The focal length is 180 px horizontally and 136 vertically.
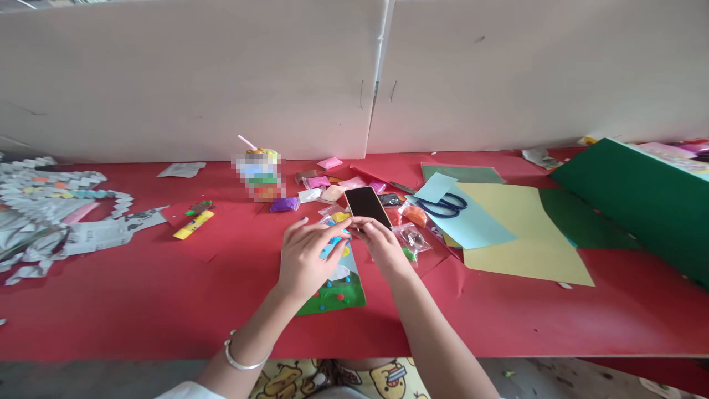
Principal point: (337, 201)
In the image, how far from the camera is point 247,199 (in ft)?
1.624

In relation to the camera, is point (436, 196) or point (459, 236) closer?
point (459, 236)

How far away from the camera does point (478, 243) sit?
1.171 ft

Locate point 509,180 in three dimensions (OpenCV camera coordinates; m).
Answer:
(0.487, -0.080, 0.507)

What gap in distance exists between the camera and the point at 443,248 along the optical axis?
1.206 feet

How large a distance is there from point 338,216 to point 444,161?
0.426m

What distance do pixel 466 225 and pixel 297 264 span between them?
376 millimetres

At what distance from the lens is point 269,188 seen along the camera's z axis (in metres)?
0.483

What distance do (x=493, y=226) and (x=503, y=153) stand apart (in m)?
0.420

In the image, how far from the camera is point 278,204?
1.482ft

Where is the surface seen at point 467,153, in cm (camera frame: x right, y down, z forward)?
(44.1, -21.8, 61.1)

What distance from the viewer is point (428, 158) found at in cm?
58.3

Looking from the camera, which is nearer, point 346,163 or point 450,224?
point 450,224

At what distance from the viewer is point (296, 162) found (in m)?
0.591

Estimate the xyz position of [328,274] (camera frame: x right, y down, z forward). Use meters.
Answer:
(-0.012, 0.122, 0.227)

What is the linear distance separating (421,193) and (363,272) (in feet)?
0.971

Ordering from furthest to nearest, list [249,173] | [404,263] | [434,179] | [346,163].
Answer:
1. [346,163]
2. [434,179]
3. [249,173]
4. [404,263]

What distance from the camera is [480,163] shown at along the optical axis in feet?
1.856

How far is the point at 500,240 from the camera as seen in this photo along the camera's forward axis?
0.362 meters

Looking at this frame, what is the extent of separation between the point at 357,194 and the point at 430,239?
0.214 meters

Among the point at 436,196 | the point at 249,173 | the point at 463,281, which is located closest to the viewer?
the point at 463,281

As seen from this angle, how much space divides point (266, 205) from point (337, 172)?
239 millimetres

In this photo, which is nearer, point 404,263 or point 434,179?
point 404,263
